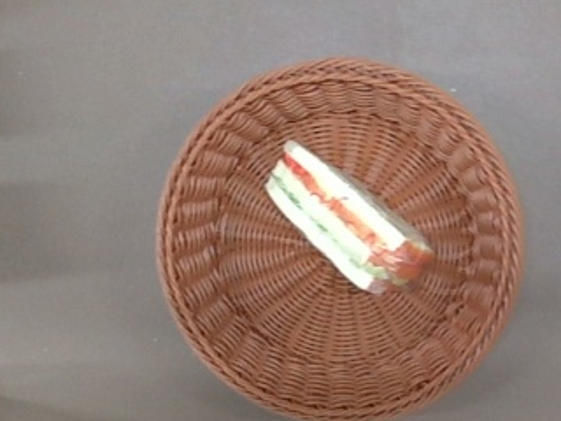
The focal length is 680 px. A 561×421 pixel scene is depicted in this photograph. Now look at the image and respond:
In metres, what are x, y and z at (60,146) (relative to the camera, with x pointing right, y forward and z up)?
(-0.187, 0.629, 0.052)

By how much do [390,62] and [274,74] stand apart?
4.14 inches

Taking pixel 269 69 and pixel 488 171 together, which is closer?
pixel 488 171

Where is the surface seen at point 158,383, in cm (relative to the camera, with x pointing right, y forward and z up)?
(-11.2, 63.4, -16.0)

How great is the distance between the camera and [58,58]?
623mm

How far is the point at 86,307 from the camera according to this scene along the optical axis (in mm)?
638

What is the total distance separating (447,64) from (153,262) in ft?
1.007

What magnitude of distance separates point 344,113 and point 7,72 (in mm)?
289

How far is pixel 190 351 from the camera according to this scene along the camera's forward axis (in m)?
0.626

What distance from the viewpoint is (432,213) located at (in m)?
0.568

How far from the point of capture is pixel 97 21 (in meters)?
0.615

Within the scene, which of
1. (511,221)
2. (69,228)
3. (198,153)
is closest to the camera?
(511,221)

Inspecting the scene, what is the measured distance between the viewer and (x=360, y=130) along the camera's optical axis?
576 millimetres

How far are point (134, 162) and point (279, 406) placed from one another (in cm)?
24.5

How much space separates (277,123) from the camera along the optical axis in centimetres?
57.8

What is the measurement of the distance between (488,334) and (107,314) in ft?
1.117

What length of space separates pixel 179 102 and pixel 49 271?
19.2 centimetres

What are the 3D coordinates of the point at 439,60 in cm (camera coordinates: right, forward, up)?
(13.3, 57.2, 12.4)

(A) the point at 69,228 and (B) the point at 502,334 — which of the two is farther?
(A) the point at 69,228

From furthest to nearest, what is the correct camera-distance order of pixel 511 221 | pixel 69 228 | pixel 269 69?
pixel 69 228, pixel 269 69, pixel 511 221

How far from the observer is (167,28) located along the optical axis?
0.606 metres

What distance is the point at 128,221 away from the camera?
62.5 cm

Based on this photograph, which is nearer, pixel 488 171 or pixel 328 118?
pixel 488 171
